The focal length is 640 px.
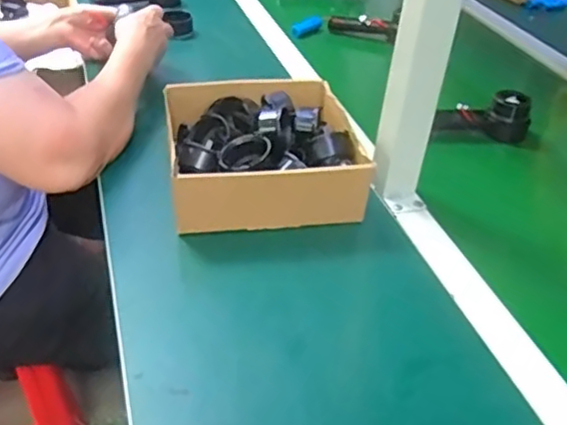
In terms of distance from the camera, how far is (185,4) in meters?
1.149

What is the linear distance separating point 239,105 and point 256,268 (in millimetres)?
211

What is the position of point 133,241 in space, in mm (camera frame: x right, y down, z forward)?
(-150, 29, 635)

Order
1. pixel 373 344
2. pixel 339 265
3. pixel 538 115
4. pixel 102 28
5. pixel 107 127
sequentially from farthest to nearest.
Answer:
1. pixel 538 115
2. pixel 102 28
3. pixel 107 127
4. pixel 339 265
5. pixel 373 344

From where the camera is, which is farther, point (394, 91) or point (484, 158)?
point (484, 158)

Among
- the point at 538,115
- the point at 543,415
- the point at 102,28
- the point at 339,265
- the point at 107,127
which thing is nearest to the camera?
the point at 543,415

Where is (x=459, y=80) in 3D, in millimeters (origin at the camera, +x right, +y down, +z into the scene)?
(333, -250, 1237)

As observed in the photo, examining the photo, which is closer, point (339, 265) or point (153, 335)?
point (153, 335)

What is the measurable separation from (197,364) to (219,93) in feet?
1.176

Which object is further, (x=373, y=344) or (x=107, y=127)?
(x=107, y=127)

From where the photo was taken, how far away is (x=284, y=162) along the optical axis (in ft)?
2.157

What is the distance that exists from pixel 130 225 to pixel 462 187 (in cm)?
73.5

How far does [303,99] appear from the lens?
771mm

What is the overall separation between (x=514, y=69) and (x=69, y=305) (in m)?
0.854

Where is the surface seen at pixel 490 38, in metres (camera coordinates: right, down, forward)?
(0.374, -0.315, 1.184)

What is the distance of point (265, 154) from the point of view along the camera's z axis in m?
0.642

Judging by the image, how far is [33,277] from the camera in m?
0.827

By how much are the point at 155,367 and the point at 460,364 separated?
0.249m

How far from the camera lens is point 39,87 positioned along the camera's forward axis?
0.639 m

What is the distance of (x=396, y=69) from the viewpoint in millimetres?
647

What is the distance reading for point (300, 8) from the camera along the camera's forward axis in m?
1.310

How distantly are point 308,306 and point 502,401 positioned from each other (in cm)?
17.8

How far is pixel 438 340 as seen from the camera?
55.7 centimetres
